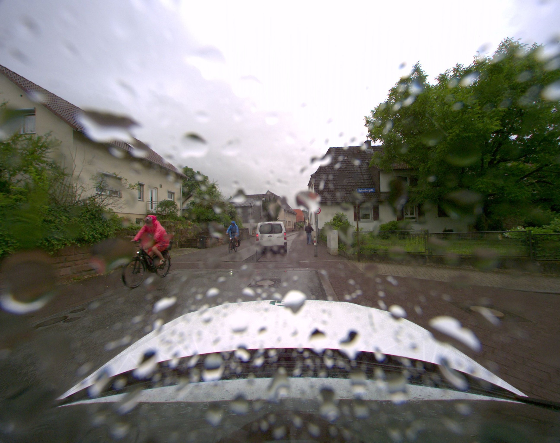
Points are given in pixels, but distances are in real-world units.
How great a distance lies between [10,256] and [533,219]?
25272 millimetres

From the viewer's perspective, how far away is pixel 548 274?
5.97 meters

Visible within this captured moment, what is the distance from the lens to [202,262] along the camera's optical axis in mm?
8334

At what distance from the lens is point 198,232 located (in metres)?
18.3

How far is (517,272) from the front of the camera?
6.22m

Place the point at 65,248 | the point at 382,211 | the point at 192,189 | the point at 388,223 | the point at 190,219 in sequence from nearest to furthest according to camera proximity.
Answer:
the point at 65,248 < the point at 388,223 < the point at 382,211 < the point at 190,219 < the point at 192,189

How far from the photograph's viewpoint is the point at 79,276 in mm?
5686

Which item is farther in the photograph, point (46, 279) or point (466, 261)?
point (466, 261)

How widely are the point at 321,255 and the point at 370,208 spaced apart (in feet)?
34.7

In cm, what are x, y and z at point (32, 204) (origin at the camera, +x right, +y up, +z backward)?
(-616, 37, -514)

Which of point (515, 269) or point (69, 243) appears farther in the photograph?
point (515, 269)

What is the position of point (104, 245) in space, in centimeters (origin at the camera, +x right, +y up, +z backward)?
(-597, -82, -697)

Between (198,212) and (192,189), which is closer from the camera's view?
(198,212)

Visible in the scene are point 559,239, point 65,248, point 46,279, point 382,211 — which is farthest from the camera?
point 382,211

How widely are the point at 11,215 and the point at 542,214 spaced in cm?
2564

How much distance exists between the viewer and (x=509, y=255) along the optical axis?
6613 mm

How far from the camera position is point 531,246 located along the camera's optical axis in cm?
654

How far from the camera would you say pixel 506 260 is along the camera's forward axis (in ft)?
21.7

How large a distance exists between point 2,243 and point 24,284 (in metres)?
1.07

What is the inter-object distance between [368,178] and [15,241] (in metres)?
20.0

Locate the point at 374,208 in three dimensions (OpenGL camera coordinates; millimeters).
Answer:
(7531, 924, -17353)

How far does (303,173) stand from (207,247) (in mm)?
9087

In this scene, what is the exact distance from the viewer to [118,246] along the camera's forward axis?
7488 mm
